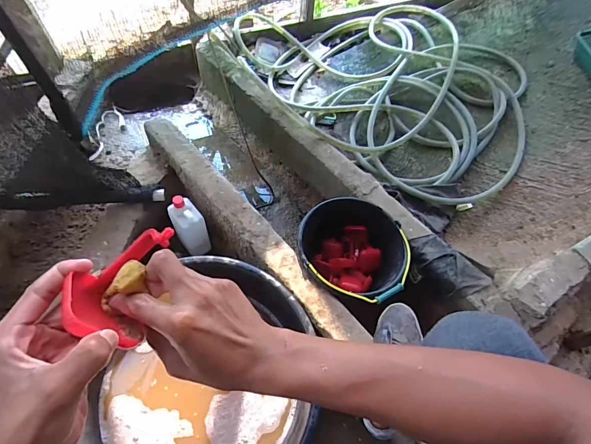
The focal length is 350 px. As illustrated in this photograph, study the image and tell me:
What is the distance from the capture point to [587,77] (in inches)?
49.99

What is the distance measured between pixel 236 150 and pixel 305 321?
2.664 feet

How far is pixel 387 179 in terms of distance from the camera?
1.17 m

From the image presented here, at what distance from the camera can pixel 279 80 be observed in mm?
1517

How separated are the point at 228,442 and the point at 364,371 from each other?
2.182 feet

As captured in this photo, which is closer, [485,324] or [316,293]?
[485,324]

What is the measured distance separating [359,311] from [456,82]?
1028 mm

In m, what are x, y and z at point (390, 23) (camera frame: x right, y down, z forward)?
(0.435, -0.899, 1.632)

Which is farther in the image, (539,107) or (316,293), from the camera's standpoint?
(539,107)

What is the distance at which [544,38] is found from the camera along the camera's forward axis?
1398mm

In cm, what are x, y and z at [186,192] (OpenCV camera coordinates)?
(-34.3, -9.1, 111.9)

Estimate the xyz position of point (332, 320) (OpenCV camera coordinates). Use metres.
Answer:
(0.085, 0.224, 0.805)

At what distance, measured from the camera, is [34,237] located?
3.693 ft

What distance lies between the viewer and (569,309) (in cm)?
82.5

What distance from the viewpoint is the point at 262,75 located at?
59.25 inches

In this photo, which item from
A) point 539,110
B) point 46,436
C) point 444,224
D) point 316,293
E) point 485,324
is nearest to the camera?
point 46,436

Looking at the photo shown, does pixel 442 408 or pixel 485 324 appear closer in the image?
pixel 442 408

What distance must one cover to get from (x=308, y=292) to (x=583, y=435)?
0.65 meters

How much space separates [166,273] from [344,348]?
157 mm

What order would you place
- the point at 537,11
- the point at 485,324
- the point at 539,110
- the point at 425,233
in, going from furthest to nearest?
the point at 537,11
the point at 539,110
the point at 425,233
the point at 485,324

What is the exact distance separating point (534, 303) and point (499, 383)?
2.104ft

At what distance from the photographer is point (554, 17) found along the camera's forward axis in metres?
1.44

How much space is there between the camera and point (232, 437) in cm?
79.0
